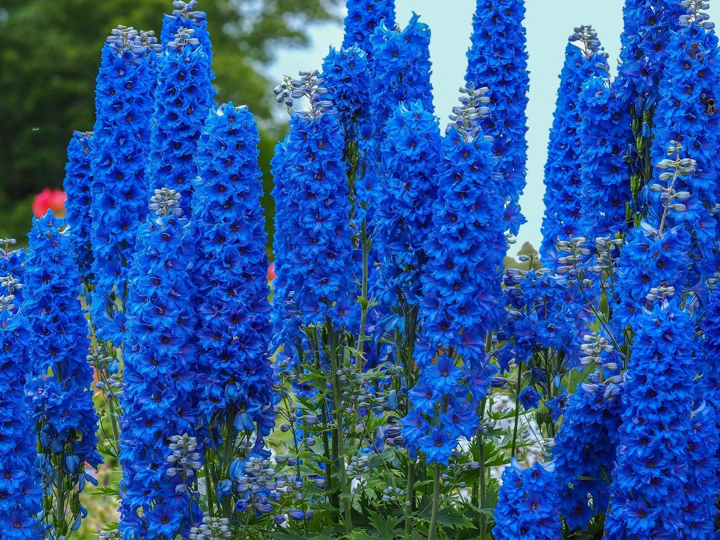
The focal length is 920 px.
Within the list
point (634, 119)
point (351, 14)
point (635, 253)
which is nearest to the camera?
point (635, 253)

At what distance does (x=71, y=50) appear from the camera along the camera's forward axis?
25.7m

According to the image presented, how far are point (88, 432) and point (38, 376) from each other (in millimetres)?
497

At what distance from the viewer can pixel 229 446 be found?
18.1 ft

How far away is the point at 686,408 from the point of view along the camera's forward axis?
4.46 meters

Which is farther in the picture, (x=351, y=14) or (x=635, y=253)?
(x=351, y=14)

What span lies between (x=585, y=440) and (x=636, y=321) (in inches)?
32.9

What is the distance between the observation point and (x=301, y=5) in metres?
29.5

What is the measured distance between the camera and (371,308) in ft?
21.8

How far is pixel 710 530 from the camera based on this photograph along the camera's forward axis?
472 centimetres

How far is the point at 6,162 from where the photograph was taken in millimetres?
28141

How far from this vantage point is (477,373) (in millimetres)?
5047

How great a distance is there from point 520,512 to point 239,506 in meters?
1.90

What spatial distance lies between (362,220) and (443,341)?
5.81ft

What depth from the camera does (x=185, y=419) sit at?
17.1 feet

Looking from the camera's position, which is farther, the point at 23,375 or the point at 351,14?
the point at 351,14

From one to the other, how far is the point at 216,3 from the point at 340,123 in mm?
24571

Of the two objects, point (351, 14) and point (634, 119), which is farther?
point (351, 14)

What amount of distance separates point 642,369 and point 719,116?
169 centimetres

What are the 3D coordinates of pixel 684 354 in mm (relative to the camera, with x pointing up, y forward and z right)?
(-406, 4418, 1558)

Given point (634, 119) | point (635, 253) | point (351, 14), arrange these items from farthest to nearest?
point (351, 14) > point (634, 119) > point (635, 253)

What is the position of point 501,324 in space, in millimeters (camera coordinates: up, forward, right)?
(-328, 5500, 843)

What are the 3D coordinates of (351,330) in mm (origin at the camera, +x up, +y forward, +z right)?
(-406, 6191, -56)
